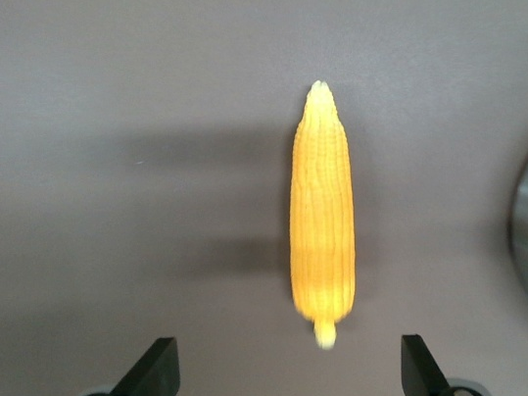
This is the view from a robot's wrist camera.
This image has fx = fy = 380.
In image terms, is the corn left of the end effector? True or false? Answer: false
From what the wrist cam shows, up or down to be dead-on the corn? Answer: up
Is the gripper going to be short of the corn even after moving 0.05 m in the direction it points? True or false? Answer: true
